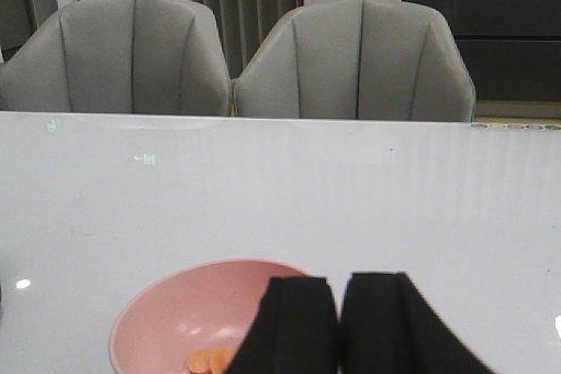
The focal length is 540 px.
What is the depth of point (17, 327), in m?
0.428
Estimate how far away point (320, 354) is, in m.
0.087
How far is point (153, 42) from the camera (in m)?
1.224
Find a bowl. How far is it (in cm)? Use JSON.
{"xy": [203, 306], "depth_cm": 41.3}
